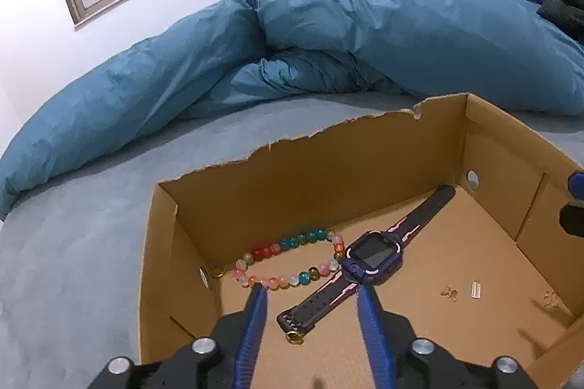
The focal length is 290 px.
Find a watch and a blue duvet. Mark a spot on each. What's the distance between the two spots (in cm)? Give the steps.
Watch: at (372, 259), depth: about 22.4 cm
Blue duvet: at (379, 23), depth: about 32.2 cm
Gap in the image plane: about 30.8 cm
Depth gap = 32.2 - 22.4 = 9.8 cm
Straight-line distance = sqrt(gap in the image plane^2 + depth gap^2) = sqrt(30.8^2 + 9.8^2) = 32.3 cm
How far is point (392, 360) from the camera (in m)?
0.07
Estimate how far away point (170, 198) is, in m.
0.20
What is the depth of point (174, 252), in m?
0.18
